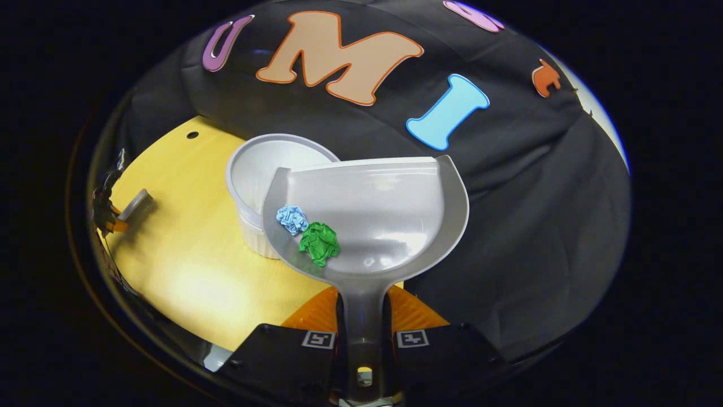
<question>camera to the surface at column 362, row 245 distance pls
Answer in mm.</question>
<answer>166 millimeters</answer>
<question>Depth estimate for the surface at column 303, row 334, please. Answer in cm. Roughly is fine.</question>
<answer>6 centimeters</answer>
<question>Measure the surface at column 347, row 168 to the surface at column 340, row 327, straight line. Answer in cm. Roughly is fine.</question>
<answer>17 centimeters</answer>
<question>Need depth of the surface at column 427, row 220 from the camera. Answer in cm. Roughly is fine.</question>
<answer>17 centimeters</answer>
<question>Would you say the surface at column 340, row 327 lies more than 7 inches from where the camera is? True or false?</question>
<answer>False</answer>
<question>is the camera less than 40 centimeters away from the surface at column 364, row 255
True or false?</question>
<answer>True</answer>
